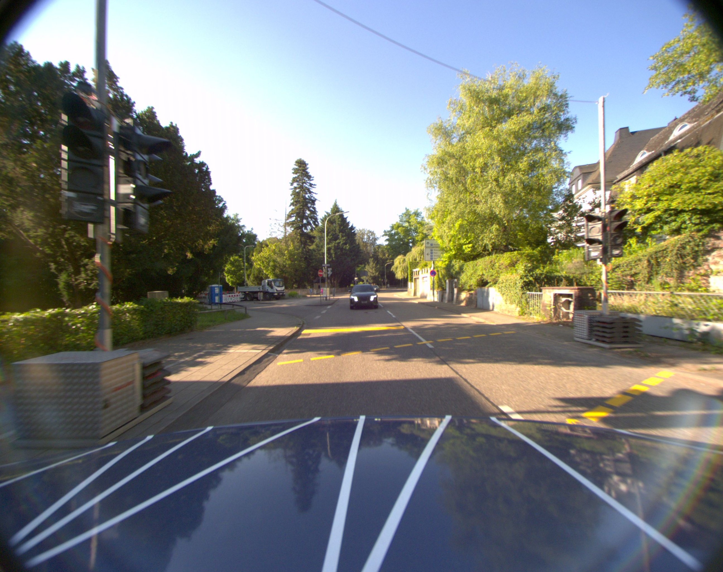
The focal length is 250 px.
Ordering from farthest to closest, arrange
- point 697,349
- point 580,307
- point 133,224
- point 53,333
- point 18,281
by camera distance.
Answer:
point 18,281 → point 580,307 → point 697,349 → point 53,333 → point 133,224

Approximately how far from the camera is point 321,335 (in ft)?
29.0

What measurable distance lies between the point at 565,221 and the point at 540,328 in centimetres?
895

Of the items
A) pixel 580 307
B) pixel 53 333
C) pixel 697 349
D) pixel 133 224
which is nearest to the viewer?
pixel 133 224

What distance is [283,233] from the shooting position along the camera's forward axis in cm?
5109

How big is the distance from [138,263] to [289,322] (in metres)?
6.49

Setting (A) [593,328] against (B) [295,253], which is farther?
(B) [295,253]

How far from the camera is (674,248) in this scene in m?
10.2

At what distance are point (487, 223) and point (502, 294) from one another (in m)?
5.23

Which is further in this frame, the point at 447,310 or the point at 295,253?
the point at 295,253

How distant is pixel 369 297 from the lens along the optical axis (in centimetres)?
1699

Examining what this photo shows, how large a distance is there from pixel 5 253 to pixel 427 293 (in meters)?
30.7

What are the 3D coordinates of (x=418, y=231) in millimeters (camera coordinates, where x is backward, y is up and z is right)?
(-57081, 12867, 12426)

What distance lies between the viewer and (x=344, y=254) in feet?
162

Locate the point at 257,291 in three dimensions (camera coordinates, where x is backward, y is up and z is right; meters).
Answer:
(-33.81, -0.32, -13.98)

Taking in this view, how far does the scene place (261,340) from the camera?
25.0ft

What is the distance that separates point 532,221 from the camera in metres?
13.7

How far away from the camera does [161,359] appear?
5.68m

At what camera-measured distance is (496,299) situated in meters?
13.5

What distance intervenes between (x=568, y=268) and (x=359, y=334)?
403 inches

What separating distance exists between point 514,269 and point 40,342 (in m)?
15.5

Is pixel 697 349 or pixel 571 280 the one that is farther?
pixel 571 280

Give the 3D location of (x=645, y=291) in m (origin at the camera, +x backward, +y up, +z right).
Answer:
(-10.49, -0.10, 11.66)
